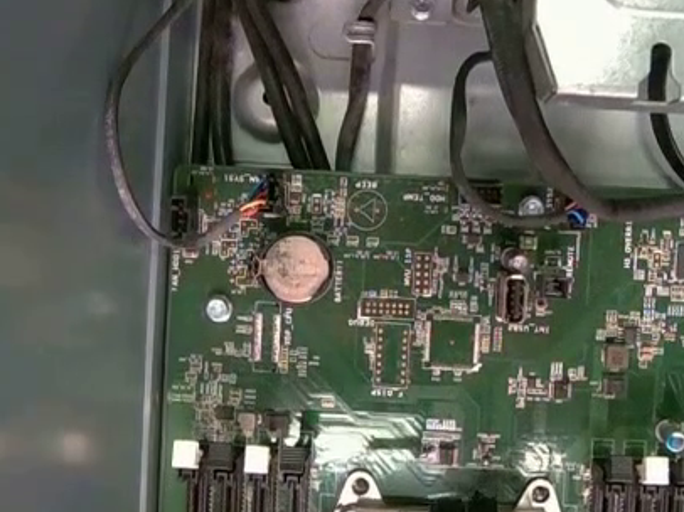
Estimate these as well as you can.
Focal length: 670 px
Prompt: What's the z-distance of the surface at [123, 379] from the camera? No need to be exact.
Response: 19 cm

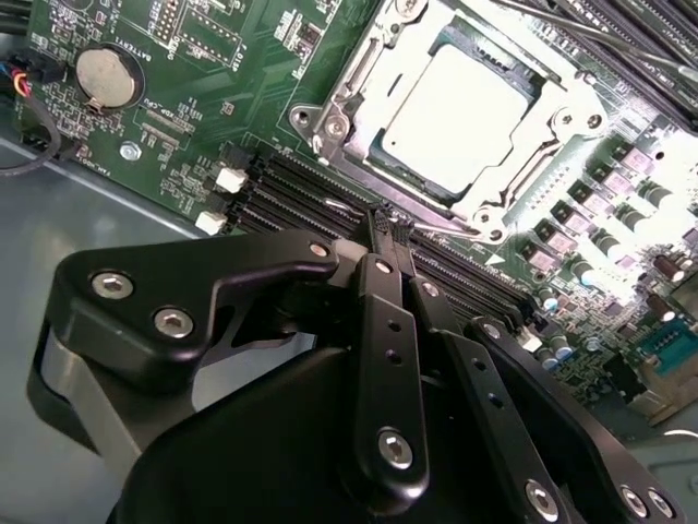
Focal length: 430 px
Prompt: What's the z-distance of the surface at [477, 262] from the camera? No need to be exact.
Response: 19 cm

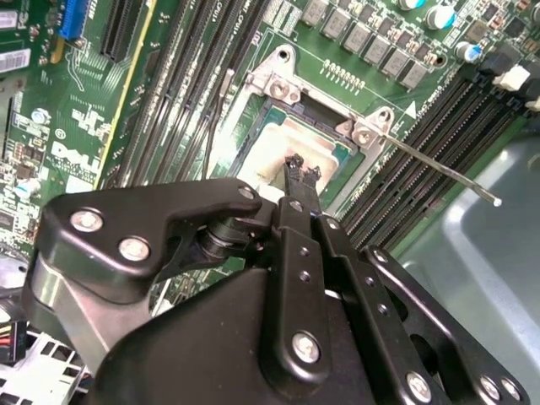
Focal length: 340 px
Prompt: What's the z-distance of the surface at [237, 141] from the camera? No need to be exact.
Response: 17 cm

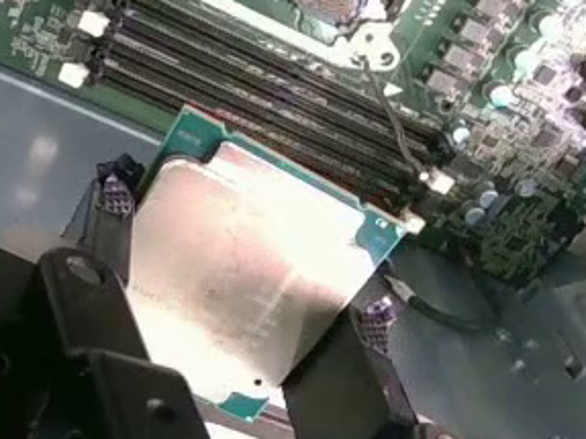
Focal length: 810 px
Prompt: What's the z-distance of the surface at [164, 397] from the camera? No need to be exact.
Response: 9 cm

